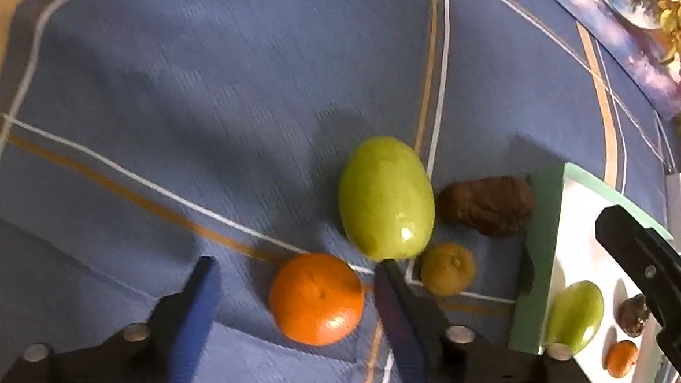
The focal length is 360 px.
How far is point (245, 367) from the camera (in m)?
0.127
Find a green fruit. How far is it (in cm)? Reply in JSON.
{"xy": [385, 193], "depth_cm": 12.5}
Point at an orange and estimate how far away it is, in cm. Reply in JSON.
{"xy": [318, 294], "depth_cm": 11.7}
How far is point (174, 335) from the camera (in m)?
0.074
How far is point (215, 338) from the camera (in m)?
0.127
